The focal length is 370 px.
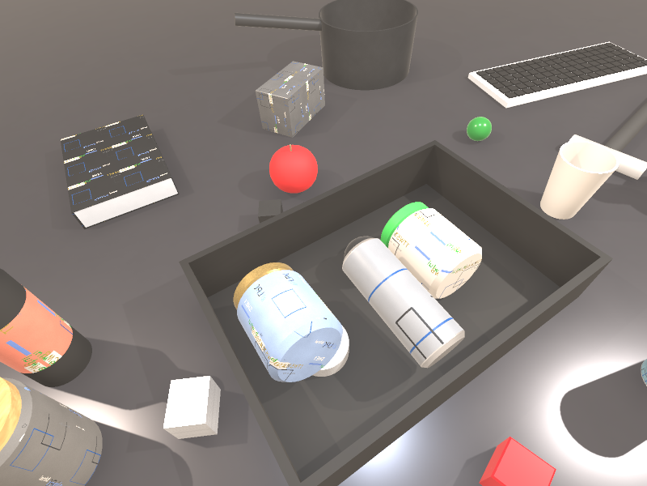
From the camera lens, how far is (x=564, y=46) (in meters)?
0.861

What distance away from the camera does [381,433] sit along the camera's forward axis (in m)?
0.289

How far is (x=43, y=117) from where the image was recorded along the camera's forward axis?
0.769 meters

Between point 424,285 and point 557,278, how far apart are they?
0.565ft

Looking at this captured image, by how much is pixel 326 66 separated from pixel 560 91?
18.44 inches

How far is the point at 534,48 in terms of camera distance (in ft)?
2.832

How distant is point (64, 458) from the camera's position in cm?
30.6

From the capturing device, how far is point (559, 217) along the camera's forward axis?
52.0 centimetres

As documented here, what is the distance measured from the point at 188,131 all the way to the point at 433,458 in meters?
0.659

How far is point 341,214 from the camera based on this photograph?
1.661 ft

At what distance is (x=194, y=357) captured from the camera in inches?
16.39

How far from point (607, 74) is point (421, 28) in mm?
444

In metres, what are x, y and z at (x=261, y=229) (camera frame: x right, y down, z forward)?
(-0.073, -0.016, 0.438)

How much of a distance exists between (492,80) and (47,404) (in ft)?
2.787

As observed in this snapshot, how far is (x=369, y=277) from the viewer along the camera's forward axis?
37.2 cm

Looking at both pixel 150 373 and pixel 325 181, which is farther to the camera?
pixel 325 181

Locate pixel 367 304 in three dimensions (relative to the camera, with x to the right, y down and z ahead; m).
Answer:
(0.053, 0.073, 0.446)

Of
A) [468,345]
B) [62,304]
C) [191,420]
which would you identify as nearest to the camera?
[191,420]

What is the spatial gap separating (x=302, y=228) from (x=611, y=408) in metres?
0.375

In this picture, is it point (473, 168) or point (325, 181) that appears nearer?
point (473, 168)

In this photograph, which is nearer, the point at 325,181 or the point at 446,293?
the point at 446,293

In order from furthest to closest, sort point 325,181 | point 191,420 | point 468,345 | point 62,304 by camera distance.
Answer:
point 325,181 → point 62,304 → point 468,345 → point 191,420

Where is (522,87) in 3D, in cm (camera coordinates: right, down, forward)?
(38.7, -30.3, 72.2)
